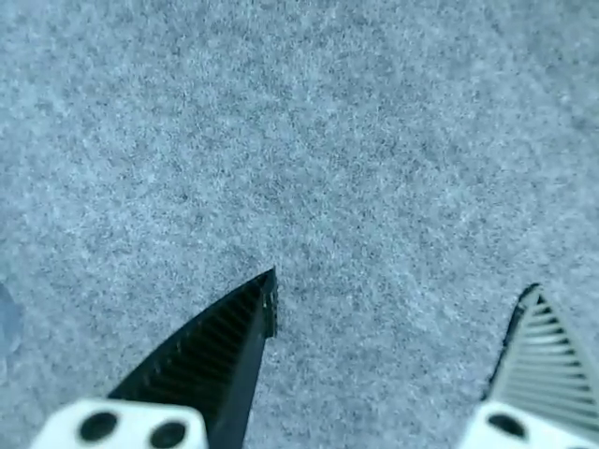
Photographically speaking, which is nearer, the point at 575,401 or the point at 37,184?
the point at 575,401

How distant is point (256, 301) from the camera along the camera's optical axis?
0.379 feet

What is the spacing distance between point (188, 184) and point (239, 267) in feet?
0.122

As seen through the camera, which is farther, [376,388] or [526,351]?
[376,388]

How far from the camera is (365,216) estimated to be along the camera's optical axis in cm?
15.6

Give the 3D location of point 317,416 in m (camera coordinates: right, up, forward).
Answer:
(0.007, -0.073, 0.162)

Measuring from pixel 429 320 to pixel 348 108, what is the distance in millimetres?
83

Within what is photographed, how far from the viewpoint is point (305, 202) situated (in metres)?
0.158

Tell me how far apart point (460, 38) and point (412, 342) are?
0.111 meters

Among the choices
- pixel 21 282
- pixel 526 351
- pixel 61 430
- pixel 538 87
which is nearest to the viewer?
pixel 61 430

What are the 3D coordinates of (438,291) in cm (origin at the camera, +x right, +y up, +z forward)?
(5.1, -2.4, 15.6)

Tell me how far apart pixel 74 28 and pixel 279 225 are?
109 millimetres

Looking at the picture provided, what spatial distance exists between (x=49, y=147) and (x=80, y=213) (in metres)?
0.028

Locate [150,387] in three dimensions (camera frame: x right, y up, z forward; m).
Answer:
(-0.029, -0.032, 0.083)

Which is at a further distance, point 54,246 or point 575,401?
point 54,246

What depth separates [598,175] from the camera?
149mm

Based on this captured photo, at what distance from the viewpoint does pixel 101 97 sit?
162 millimetres

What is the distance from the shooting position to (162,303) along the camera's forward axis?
0.542 feet

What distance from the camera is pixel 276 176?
0.520ft

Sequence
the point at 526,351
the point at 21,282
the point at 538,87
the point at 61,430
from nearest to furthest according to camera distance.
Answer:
the point at 61,430 → the point at 526,351 → the point at 538,87 → the point at 21,282

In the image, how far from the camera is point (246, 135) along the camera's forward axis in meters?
0.159

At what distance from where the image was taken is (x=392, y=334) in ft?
0.519

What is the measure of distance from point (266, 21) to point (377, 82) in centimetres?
4.7
